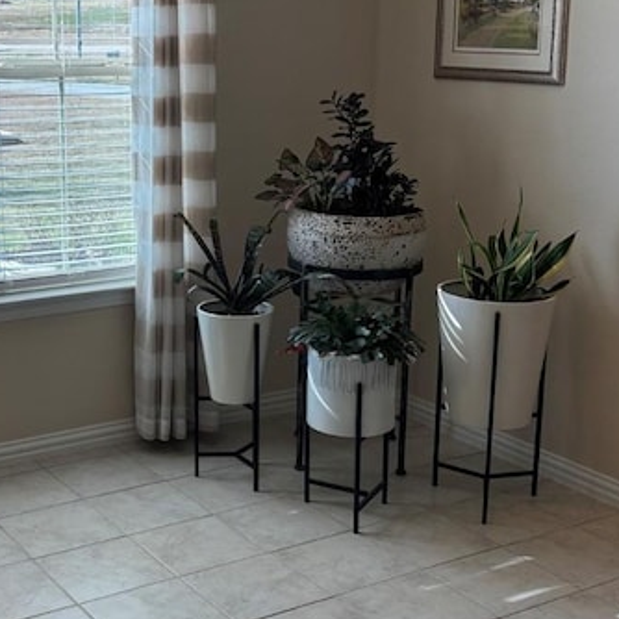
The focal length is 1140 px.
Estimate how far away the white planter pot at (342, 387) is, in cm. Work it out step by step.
Opposite edges: (305, 394), (397, 394)
True span ≈ 26.4 cm
Span in pixels = 397 − 305 = 92 px
Depth = focal length × true span ÷ span in pixels = 1140 × 26.4 ÷ 92 = 327.1 cm
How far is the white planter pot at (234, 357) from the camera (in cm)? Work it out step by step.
Opposite edges: (234, 314), (234, 408)
True span ≈ 29.2 cm
Span in pixels = 408 − 314 = 94 px
Depth = focal length × true span ÷ span in pixels = 1140 × 29.2 ÷ 94 = 354.1 cm
